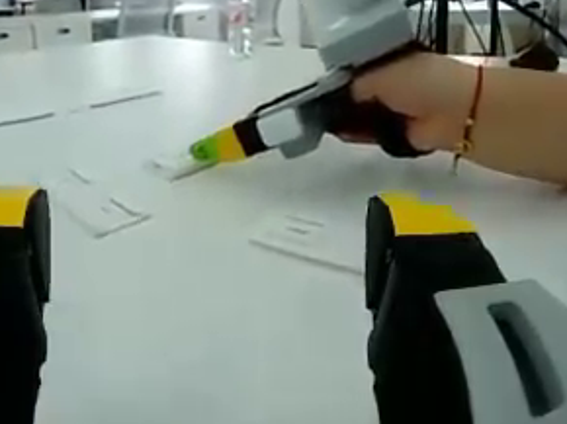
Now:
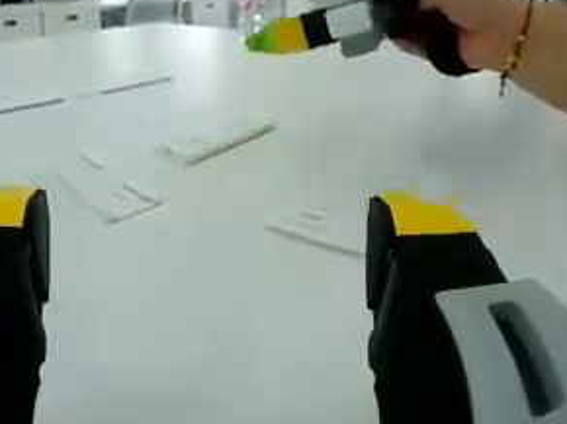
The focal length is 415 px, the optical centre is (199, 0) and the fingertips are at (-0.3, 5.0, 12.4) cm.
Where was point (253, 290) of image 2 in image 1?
[239, 302]
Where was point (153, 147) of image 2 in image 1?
[141, 162]
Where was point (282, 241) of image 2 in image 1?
[268, 255]
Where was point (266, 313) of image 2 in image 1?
[253, 325]
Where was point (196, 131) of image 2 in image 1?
[184, 146]
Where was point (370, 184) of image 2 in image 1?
[356, 198]
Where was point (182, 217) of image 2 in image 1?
[170, 232]
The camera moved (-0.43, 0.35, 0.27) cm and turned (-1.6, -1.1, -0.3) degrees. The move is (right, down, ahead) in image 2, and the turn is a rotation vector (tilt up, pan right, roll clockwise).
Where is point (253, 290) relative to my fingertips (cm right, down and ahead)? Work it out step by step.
Same point in image 1: (239, 302)
Lens distortion: too large to triangulate
Estimated depth ≈ 14.8 cm
Right of the camera ≈ 2.4 cm
Down from the camera ≈ 12.7 cm
Offset = (right, down, depth) - fingertips = (2.4, 12.7, 14.8) - (-0.3, 5.0, 12.4) = (2.7, 7.7, 2.4) cm
Between the fingers? no
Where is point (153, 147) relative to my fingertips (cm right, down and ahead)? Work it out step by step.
Same point in image 1: (141, 162)
Lens distortion: small
Without the rotation = (141, 162) rotated by (1.6, 1.1, 0.3) degrees = (149, 148)
Parallax in x = 149 - 153 = -4 px, too small to triangulate
Estimated depth ≈ 32.6 cm
Right of the camera ≈ -3.8 cm
Down from the camera ≈ 12.1 cm
Offset = (right, down, depth) - fingertips = (-3.8, 12.1, 32.6) - (-0.3, 5.0, 12.4) = (-3.5, 7.1, 20.2) cm
Between the fingers? no
